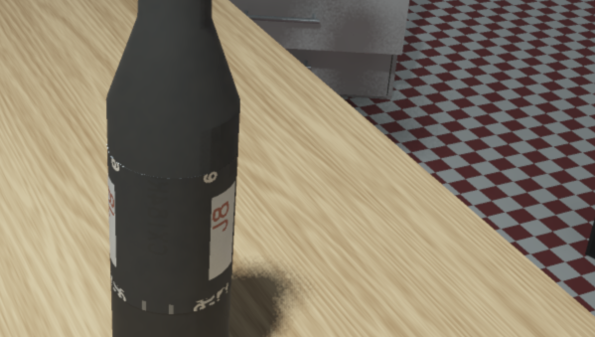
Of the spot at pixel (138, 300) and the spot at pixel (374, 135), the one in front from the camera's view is the spot at pixel (138, 300).
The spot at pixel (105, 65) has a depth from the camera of 80.5 centimeters.
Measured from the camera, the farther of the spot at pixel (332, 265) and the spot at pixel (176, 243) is the spot at pixel (332, 265).
